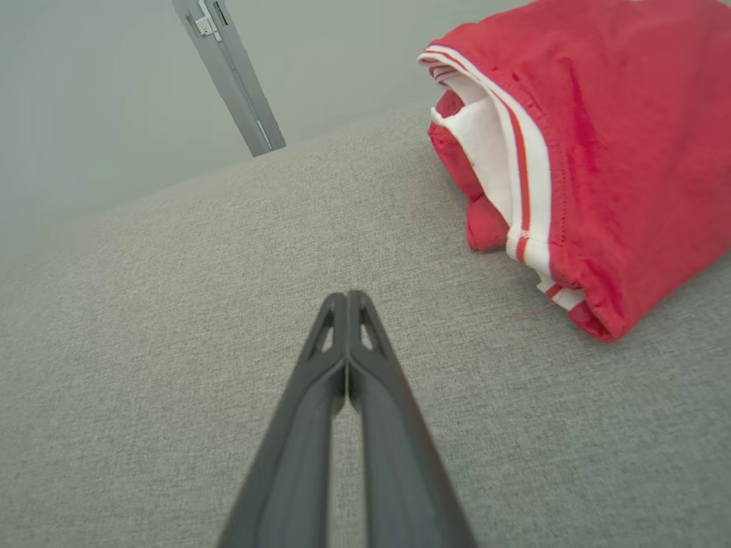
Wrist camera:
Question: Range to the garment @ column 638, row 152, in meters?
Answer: In camera coordinates, the garment @ column 638, row 152 has a depth of 0.163 m.

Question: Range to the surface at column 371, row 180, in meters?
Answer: In camera coordinates, the surface at column 371, row 180 has a depth of 0.294 m.

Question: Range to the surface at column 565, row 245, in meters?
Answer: In camera coordinates, the surface at column 565, row 245 has a depth of 0.164 m.

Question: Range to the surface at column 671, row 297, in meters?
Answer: In camera coordinates, the surface at column 671, row 297 has a depth of 0.172 m.

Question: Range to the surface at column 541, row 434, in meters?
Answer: In camera coordinates, the surface at column 541, row 434 has a depth of 0.148 m.

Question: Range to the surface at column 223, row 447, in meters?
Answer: In camera coordinates, the surface at column 223, row 447 has a depth of 0.173 m.

